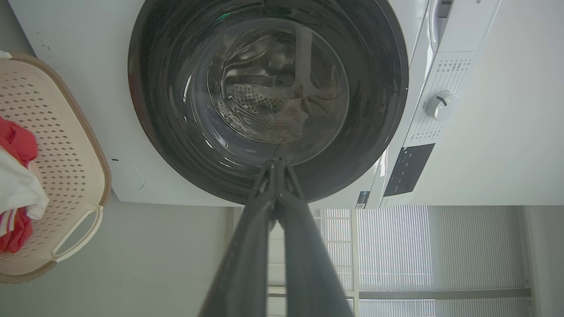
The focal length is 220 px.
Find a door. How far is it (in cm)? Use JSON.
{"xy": [374, 110], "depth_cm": 39.5}
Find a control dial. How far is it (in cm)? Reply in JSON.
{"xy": [442, 105], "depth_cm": 41.7}
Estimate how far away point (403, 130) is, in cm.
45.7
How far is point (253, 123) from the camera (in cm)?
51.2
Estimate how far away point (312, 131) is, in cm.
48.5
